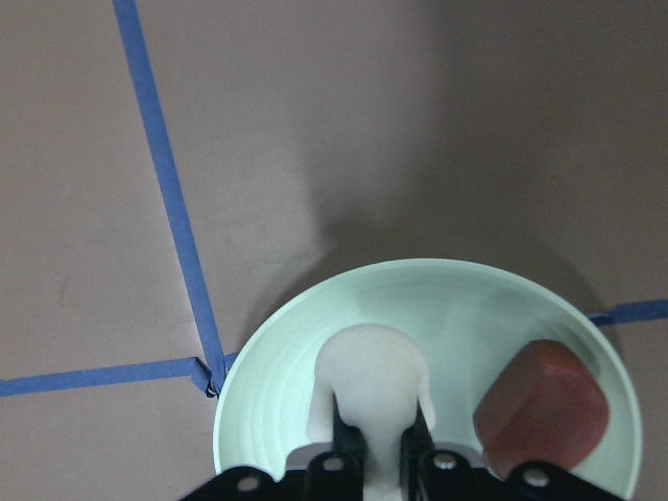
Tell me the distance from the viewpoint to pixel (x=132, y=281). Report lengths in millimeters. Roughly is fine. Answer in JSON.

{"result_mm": 244}

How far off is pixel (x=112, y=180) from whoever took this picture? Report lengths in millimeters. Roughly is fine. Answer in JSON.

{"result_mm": 231}

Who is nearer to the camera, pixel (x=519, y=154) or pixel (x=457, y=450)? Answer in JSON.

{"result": "pixel (x=457, y=450)"}

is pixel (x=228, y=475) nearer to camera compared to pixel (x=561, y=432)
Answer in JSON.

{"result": true}

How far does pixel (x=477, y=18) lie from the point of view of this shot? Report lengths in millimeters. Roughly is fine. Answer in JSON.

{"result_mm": 201}

